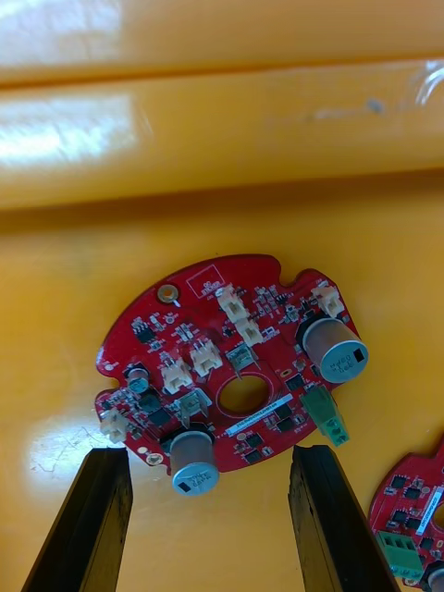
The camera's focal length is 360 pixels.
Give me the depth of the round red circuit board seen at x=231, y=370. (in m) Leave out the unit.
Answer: 0.124
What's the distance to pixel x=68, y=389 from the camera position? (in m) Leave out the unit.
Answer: 0.131
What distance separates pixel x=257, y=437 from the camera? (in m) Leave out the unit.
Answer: 0.141
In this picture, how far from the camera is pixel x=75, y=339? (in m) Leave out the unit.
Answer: 0.125
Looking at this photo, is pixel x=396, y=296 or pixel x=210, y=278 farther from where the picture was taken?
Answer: pixel x=396, y=296
